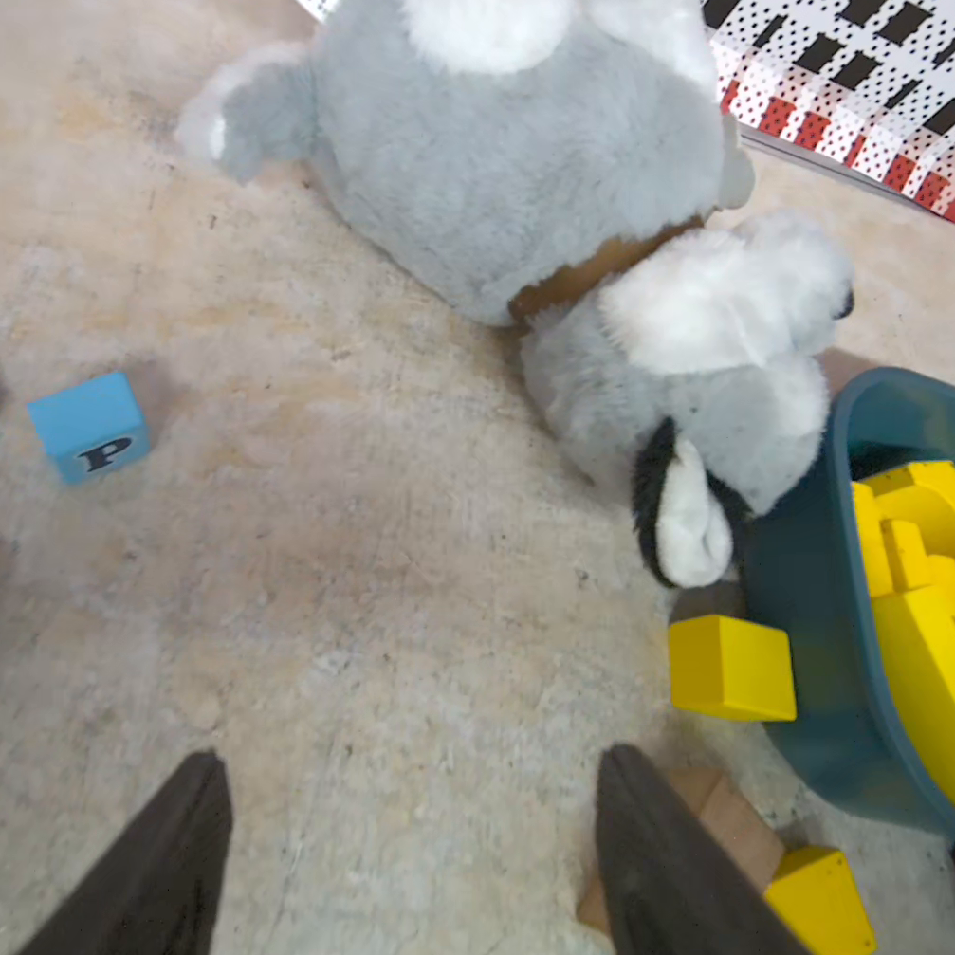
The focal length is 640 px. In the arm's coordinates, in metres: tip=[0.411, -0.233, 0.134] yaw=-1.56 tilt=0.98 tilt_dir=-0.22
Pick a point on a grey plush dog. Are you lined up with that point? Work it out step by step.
Grey plush dog: pixel (498, 111)
Going straight down, the gripper lands at: (288, 774)
Gap right in the picture ≈ 0.038 m
Gap up in the picture ≈ 0.178 m
Picture right, in the arm's axes = (cos(yaw), sin(yaw)) = (cos(-1.56), sin(-1.56)) = (0.011, -1.000)
Picture up, in the arm's axes = (-sin(yaw), cos(yaw)) = (1.000, 0.011)
Move = gap right × picture right + gap up × picture up = 0.038 × (0.011, -1.000) + 0.178 × (1.000, 0.011) = (0.178, -0.036) m
New position = tip + move = (0.411, -0.233) + (0.178, -0.036) = (0.589, -0.269) m
Distance to move = √(0.178² + (-0.036)²) = 0.182 m
Lined up (within 0.02 m)? 0.182 ≥ 0.02, so no
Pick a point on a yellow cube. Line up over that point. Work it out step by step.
Yellow cube: pixel (732, 656)
Going straight down, the gripper lands at: (288, 774)
Gap right in the picture ≈ 0.150 m
Gap up in the picture ≈ 0.033 m
Picture right, in the arm's axes = (cos(yaw), sin(yaw)) = (cos(-1.56), sin(-1.56)) = (0.011, -1.000)
Picture up, in the arm's axes = (-sin(yaw), cos(yaw)) = (1.000, 0.011)
Move = gap right × picture right + gap up × picture up = 0.150 × (0.011, -1.000) + 0.033 × (1.000, 0.011) = (0.035, -0.150) m
New position = tip + move = (0.411, -0.233) + (0.035, -0.150) = (0.446, -0.383) m
Distance to move = √(0.035² + (-0.150)²) = 0.154 m
Lined up before moving (within 0.02 m)? 0.154 ≥ 0.02, so no
